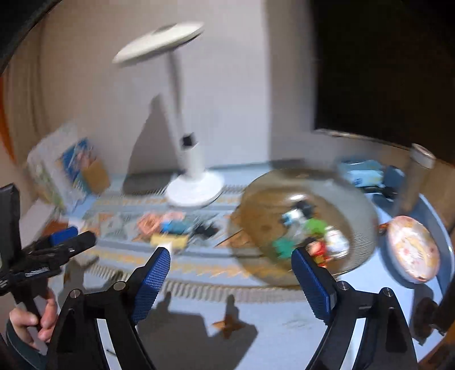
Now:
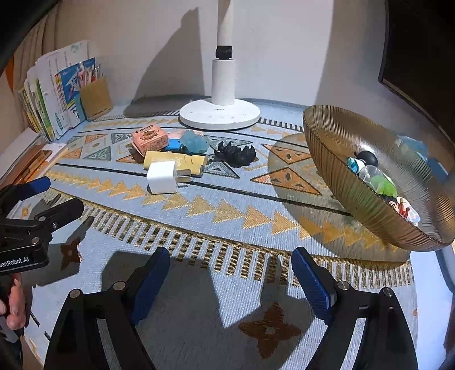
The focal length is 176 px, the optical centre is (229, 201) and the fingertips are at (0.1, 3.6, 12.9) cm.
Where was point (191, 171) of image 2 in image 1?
[180, 247]
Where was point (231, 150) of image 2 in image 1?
[203, 227]
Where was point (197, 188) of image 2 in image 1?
[185, 256]
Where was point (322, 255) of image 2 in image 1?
[257, 285]
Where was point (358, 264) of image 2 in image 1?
[286, 287]
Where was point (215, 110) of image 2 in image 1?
[190, 189]
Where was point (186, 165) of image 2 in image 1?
[177, 243]
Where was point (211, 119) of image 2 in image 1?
[188, 200]
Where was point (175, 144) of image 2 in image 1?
[168, 226]
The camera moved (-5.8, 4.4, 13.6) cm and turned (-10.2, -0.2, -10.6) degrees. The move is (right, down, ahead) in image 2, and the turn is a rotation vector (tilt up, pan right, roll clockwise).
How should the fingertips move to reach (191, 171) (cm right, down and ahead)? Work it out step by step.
In image 1: (180, 247)
Lens distortion: too large to triangulate
Depth ~ 19.1 cm
Right of the camera = (x - centre x) * depth / focal length = (191 - 229) * 19.1 / 176 = -4.1 cm
Down from the camera = (y - centre y) * depth / focal length = (171 - 201) * 19.1 / 176 = -3.3 cm
Offset = (right, down, depth) - fingertips = (-4.1, -3.3, 19.1) - (0.1, 3.6, 12.9) = (-4.2, -6.9, 6.2) cm
Would closing now pinch that exact spot? no
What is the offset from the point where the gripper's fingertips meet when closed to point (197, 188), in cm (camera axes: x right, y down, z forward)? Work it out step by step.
In image 1: (185, 256)
Lens distortion: too large to triangulate
Depth ~ 18.7 cm
Right of the camera = (x - centre x) * depth / focal length = (197 - 229) * 18.7 / 176 = -3.4 cm
Down from the camera = (y - centre y) * depth / focal length = (188 - 201) * 18.7 / 176 = -1.4 cm
Offset = (right, down, depth) - fingertips = (-3.4, -1.4, 18.7) - (0.1, 3.6, 12.9) = (-3.5, -5.0, 5.8) cm
Would closing now pinch that exact spot? no
